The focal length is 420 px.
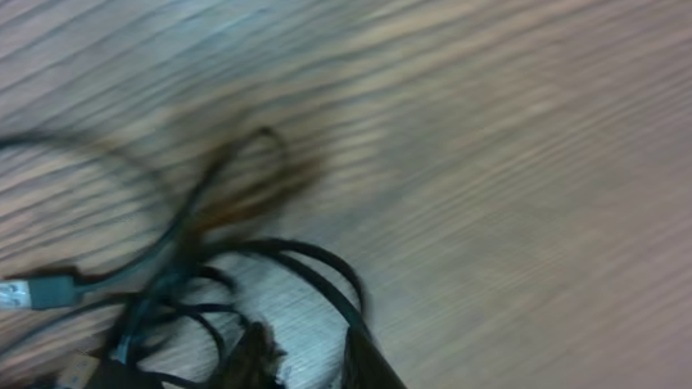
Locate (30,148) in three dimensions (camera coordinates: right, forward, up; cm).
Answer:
(-12.4, 15.3, 1.8)

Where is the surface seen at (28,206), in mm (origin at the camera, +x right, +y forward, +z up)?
(-128, 158, -5)

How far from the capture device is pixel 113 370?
17.8 centimetres

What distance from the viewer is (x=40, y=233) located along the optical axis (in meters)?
0.16

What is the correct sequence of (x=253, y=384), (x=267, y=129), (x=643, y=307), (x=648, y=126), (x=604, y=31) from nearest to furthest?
(x=253, y=384)
(x=267, y=129)
(x=604, y=31)
(x=648, y=126)
(x=643, y=307)

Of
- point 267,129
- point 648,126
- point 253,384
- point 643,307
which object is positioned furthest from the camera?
point 643,307

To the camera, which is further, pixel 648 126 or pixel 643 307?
pixel 643 307

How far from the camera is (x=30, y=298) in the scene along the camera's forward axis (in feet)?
0.55

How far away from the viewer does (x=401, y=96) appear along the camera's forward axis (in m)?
0.19

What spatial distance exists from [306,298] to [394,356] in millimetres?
61

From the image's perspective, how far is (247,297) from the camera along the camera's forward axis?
19.2cm

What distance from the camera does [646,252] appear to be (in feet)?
0.81

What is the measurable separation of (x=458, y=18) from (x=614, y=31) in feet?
0.26

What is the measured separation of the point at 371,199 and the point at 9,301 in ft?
0.53

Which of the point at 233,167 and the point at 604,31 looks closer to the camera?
the point at 233,167

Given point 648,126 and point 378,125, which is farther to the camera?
point 648,126

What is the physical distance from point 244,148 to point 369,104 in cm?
5.7

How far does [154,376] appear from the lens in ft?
0.62

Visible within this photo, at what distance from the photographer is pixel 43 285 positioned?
166 millimetres

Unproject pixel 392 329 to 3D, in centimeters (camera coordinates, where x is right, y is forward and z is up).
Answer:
(2.3, 21.7, -6.9)

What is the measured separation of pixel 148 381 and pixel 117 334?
0.03 meters

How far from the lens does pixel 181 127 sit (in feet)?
0.54

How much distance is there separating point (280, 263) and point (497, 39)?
0.463 feet
